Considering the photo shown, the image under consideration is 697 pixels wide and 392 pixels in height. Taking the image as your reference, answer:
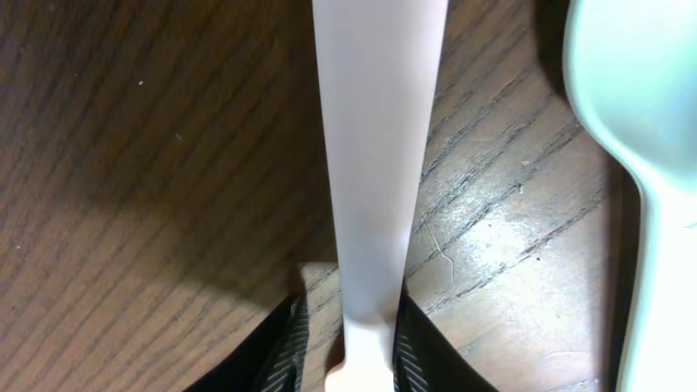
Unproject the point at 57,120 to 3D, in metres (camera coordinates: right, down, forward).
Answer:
(-0.060, -0.015, 0.073)

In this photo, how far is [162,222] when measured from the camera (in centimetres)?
8.4

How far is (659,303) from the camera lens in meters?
0.089

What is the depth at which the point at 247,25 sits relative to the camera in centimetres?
6.5

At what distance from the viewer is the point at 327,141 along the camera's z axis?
0.074 m

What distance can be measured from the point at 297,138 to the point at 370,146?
0.051 feet

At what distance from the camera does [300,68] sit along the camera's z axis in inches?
2.68

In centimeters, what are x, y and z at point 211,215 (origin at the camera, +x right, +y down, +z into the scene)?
(-3.1, 0.5, 8.3)

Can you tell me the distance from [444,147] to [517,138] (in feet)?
0.050

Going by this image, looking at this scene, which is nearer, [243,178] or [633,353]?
[243,178]

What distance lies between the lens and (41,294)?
0.310 feet

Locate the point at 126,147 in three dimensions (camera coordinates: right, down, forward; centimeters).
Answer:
(-4.7, -1.0, 7.6)

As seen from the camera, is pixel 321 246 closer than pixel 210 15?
No

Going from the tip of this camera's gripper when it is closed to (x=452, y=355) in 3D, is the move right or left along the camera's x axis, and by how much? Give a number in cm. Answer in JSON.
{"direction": "right", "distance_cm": 1.9}

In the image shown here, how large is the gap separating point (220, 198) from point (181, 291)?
0.032 metres

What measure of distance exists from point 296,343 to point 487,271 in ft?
0.166

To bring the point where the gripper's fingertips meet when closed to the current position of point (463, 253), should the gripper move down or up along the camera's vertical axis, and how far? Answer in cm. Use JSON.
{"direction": "up", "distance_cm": 2.0}

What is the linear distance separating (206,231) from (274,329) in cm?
3.0

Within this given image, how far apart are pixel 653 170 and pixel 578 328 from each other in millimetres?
53

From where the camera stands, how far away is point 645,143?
66 millimetres

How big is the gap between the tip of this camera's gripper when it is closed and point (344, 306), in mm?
6

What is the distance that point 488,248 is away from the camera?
0.284 feet

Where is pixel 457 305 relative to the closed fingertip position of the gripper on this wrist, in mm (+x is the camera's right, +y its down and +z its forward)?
(31, -5, 0)

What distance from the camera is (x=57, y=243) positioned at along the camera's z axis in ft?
0.286
